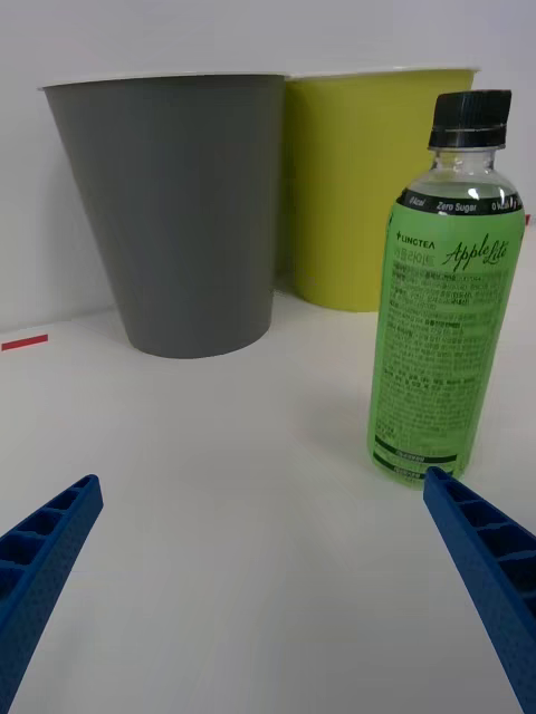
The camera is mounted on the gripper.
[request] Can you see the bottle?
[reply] Yes
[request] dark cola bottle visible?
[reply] No
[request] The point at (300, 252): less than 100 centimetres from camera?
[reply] Yes
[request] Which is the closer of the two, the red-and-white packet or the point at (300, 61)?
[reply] The camera can't see the red-and-white packet from here.
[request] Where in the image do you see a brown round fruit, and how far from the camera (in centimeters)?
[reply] I can't find the brown round fruit in this picture.
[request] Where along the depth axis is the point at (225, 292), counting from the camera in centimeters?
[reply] 39 centimetres
